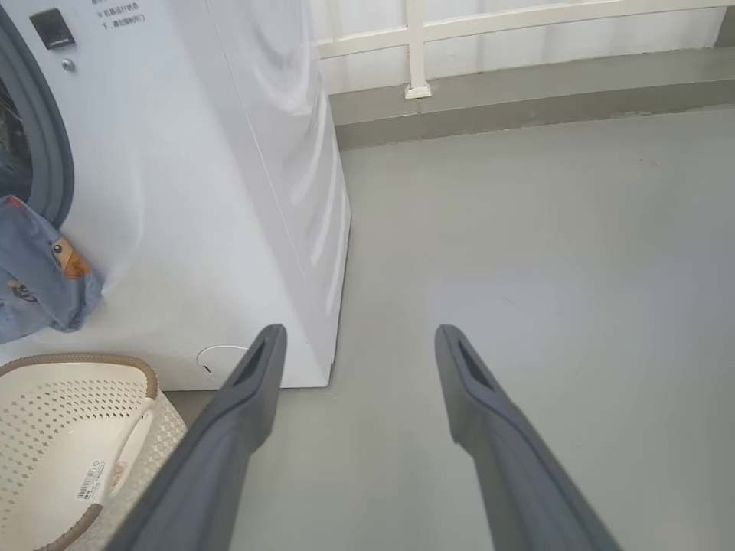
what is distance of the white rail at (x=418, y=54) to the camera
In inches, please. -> Somewhere near 38.4 in.
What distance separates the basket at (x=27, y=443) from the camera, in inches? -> It's about 19.4 in away.
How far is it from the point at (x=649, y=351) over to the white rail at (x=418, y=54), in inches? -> It comes to 33.7 in.
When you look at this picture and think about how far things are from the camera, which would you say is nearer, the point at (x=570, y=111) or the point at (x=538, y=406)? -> The point at (x=538, y=406) is in front.
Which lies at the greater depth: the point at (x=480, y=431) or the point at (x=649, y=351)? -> The point at (x=649, y=351) sits farther back.
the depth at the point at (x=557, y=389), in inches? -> Maybe 19.2 in.
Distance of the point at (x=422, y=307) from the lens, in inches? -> Around 24.4 in.
